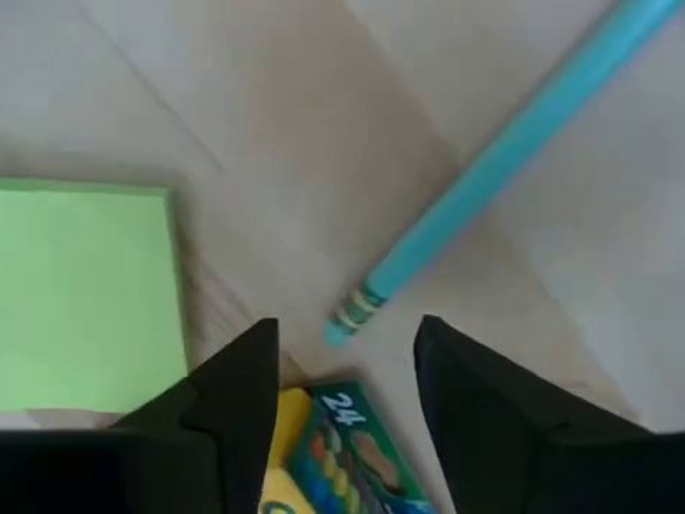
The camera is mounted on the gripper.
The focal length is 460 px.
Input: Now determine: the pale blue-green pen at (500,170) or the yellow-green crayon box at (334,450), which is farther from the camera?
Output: The yellow-green crayon box.
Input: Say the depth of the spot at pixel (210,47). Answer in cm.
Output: Approx. 9.2 centimetres.
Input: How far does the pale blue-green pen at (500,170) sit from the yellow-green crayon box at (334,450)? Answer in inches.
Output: Approx. 3.5 inches.
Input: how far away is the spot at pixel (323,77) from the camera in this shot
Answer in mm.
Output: Approx. 92 millimetres.
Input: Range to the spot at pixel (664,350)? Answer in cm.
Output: Approx. 11.0 centimetres.
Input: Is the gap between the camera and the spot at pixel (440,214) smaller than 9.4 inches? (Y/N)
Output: Y.
